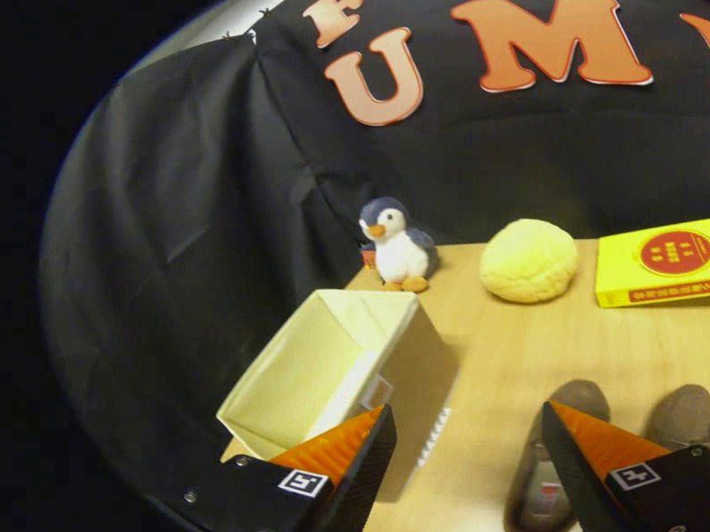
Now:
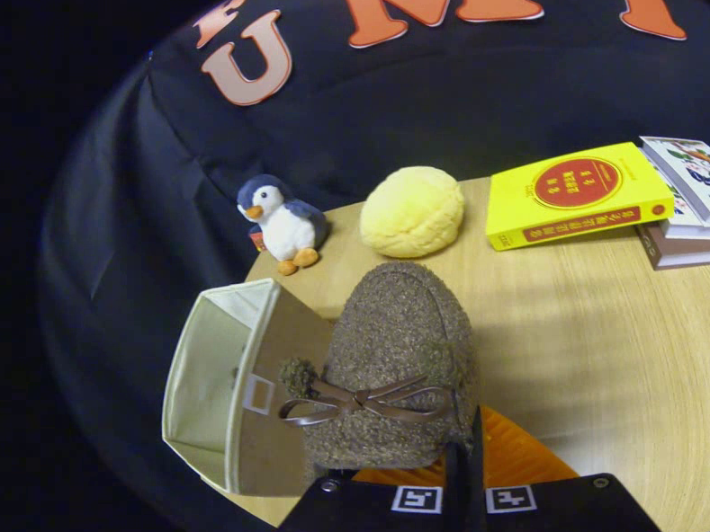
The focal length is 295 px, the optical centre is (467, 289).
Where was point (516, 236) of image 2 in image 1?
[621, 296]
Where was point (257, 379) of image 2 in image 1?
[381, 380]
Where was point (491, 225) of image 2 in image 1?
[601, 283]
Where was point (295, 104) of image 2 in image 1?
[419, 134]
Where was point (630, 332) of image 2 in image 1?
[707, 387]
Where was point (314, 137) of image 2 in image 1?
[436, 173]
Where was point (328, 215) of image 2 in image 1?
[439, 249]
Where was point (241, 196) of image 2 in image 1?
[366, 212]
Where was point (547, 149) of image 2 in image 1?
[645, 215]
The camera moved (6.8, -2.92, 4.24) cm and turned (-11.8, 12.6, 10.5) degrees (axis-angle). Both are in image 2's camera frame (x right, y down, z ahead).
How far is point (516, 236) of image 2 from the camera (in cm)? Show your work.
In image 1: (621, 296)
Lens distortion: too large to triangulate
Depth: about 40.7 cm
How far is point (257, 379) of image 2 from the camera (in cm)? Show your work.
In image 1: (381, 380)
Lens distortion: too large to triangulate
Depth: about 21.2 cm
